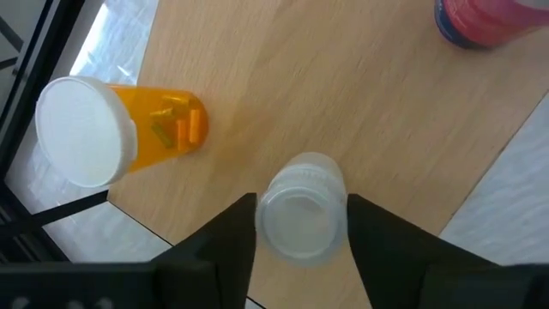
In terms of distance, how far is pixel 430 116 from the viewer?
0.129 meters

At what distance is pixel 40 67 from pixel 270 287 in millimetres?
285

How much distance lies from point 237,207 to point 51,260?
32.6cm

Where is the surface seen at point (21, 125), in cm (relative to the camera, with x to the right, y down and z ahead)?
(-26.6, -3.3, 28.7)

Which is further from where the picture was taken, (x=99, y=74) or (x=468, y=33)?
(x=99, y=74)

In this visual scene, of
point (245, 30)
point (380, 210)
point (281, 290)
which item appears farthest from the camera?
point (281, 290)

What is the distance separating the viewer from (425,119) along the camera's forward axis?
5.12 inches

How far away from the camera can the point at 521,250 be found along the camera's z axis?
0.548ft

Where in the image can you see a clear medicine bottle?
(302, 215)

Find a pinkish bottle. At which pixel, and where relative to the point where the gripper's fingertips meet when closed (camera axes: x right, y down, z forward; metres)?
(489,21), offset (0.054, -0.060, -0.027)

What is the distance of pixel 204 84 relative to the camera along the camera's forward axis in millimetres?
162

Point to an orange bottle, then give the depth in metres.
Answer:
(112,132), 0.104 metres

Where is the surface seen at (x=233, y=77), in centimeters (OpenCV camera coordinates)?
(-2.4, -4.5, 15.6)

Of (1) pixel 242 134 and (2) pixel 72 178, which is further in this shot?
(1) pixel 242 134

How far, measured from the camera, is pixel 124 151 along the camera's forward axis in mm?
106

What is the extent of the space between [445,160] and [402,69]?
0.048 metres

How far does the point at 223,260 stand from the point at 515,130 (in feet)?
0.442

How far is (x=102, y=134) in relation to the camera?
0.344 feet

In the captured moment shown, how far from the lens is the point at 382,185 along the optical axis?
0.464 ft

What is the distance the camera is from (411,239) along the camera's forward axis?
0.223 ft
